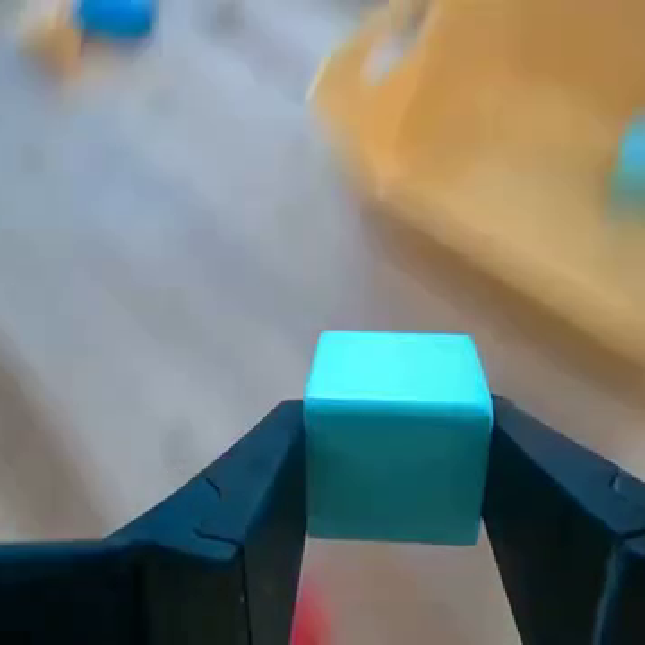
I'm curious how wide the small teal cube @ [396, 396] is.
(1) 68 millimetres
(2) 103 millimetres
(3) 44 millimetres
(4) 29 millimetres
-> (4) 29 millimetres
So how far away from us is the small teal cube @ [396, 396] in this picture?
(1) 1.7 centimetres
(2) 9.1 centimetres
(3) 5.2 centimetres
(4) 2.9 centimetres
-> (2) 9.1 centimetres
